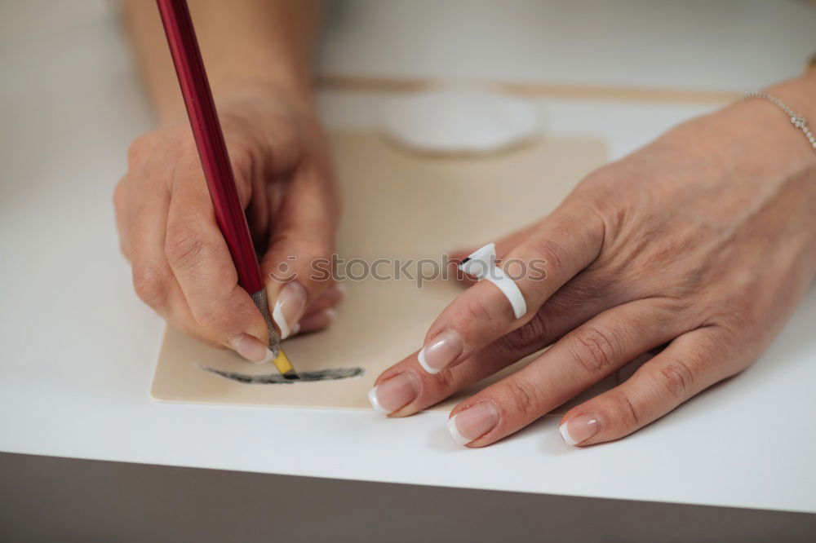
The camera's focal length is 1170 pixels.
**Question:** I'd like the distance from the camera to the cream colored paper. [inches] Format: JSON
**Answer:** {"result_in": 16.2}

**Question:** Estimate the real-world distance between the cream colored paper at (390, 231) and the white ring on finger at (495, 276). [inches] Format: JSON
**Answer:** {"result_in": 3.6}

